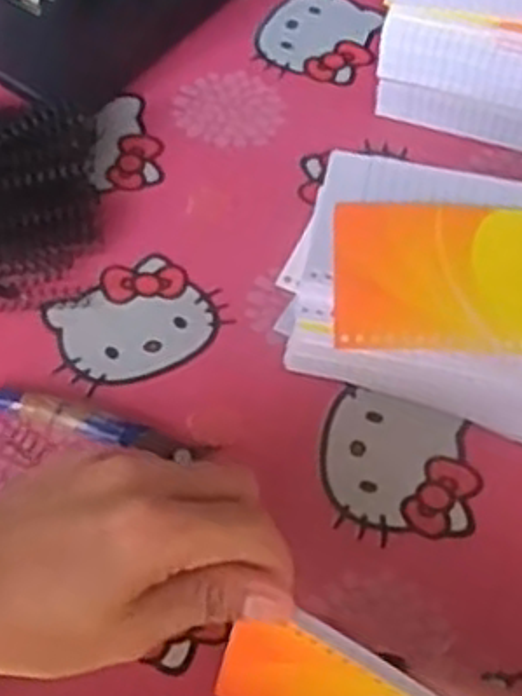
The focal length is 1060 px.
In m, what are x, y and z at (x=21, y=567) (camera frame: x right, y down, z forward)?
(-0.080, 0.074, 0.348)

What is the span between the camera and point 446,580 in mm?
493

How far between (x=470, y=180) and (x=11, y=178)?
24.2cm

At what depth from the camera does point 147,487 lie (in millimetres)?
363

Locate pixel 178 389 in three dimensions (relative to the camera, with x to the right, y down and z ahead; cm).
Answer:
(-4.2, 2.1, 53.9)

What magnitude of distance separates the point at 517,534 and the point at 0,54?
39.5 cm

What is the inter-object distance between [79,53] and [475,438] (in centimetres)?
30.8

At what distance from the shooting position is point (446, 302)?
18.99 inches

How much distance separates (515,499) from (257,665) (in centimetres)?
16.6

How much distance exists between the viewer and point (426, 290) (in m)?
0.484

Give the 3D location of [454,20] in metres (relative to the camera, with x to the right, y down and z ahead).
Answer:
(0.102, -0.174, 0.578)

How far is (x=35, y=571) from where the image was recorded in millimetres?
347

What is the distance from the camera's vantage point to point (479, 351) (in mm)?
473

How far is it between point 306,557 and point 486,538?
8.5cm

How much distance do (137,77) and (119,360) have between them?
20.6 centimetres

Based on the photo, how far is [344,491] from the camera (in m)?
0.513

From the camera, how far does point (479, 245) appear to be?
0.497m

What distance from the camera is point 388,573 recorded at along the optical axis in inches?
19.39
